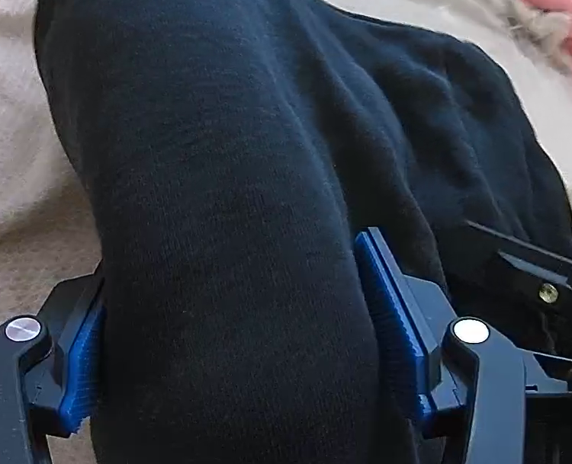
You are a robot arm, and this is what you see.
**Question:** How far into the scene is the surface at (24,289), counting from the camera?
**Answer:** approx. 17.7 centimetres

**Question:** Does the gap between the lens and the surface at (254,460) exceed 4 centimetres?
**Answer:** yes

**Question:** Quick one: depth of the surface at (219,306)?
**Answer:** approx. 8.6 centimetres

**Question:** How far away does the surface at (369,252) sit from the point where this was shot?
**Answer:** approx. 10.9 centimetres

